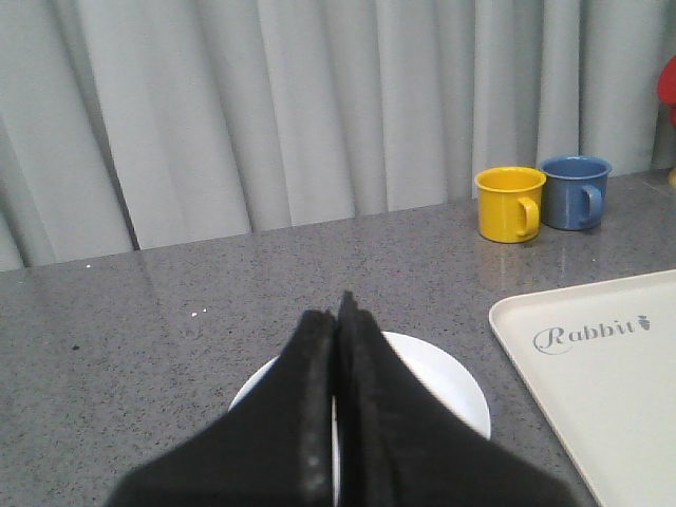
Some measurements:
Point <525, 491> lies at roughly 0.06 m from the camera.
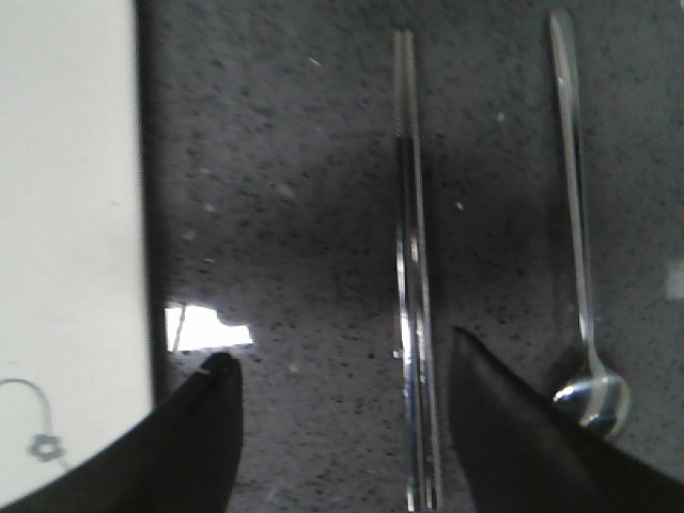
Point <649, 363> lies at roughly 0.22 m from the camera.
